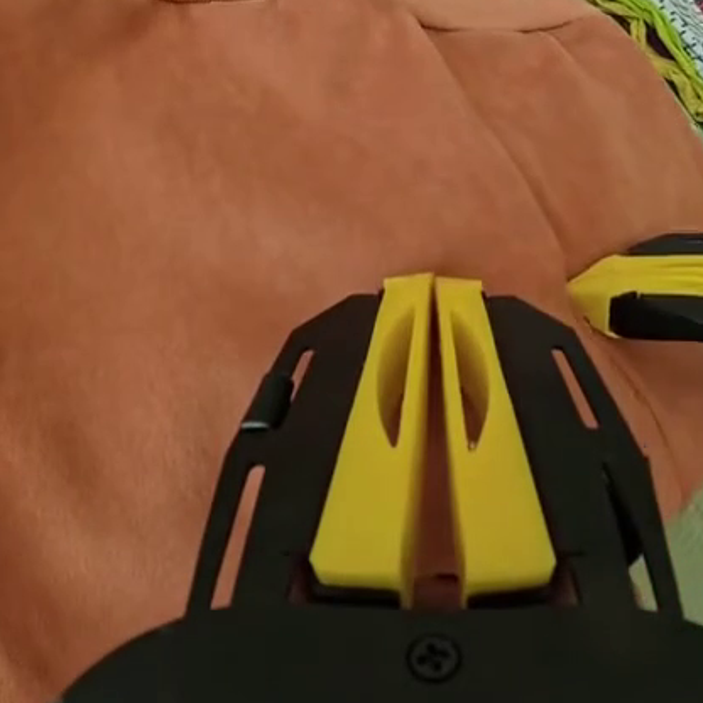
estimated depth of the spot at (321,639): 2.1in
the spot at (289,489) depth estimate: 3.1in
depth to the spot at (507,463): 3.0in
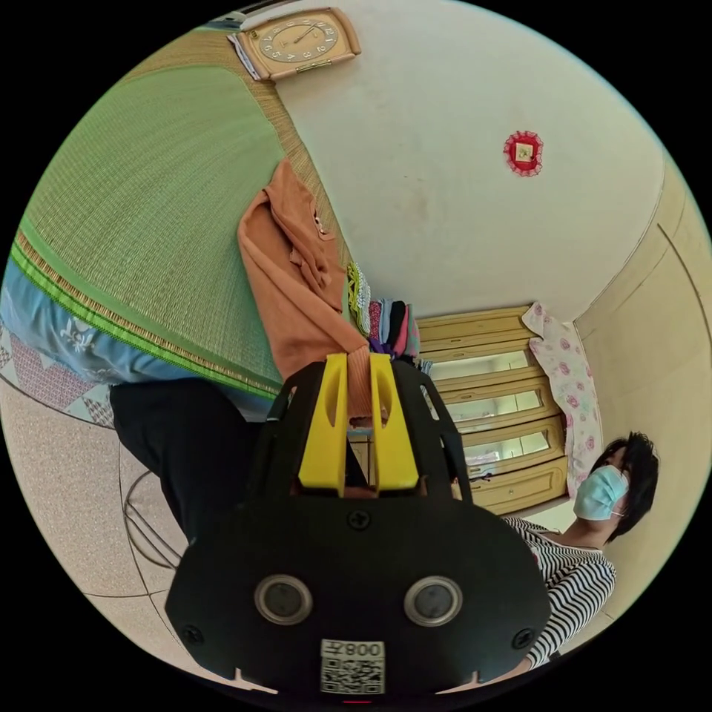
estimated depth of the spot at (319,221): 28.9in
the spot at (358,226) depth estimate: 43.0in
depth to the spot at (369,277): 58.9in
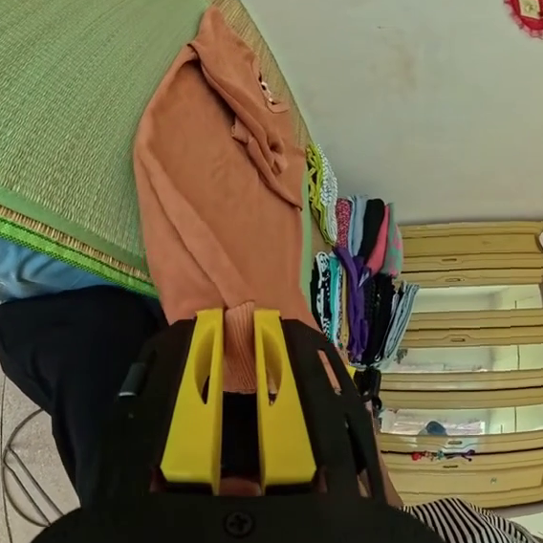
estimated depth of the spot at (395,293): 52.4in
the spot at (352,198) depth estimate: 58.8in
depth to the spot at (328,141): 51.8in
